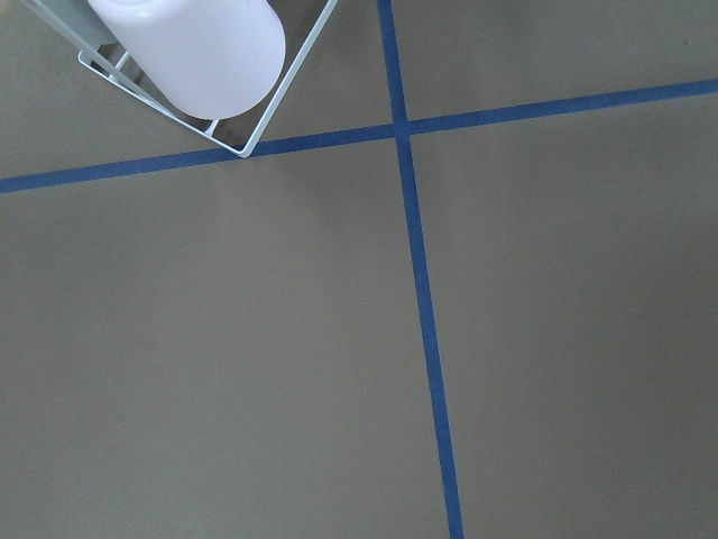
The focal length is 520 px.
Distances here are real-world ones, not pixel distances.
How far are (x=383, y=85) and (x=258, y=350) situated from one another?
0.21m

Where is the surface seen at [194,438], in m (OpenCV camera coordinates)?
(-0.117, 0.118, 0.371)

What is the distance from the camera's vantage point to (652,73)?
36.5cm

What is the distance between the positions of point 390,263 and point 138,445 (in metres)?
0.22

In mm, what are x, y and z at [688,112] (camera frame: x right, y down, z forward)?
(230, -112, 364)

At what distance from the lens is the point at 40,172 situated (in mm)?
373

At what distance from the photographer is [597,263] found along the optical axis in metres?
0.37

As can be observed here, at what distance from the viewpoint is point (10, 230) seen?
0.37 meters

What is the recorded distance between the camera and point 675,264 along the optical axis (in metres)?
0.36

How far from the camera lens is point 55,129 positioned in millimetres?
373

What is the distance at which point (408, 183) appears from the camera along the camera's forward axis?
0.37 metres

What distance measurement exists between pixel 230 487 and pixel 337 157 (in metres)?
0.25

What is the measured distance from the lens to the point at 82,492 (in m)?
0.37

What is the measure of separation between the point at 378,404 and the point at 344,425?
0.091ft

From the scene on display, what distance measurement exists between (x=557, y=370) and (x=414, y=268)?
0.401 ft

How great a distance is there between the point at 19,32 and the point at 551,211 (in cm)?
40.1

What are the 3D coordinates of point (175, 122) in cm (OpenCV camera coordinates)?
(-13.1, -10.6, 37.1)

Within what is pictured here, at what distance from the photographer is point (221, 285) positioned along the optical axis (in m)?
0.37
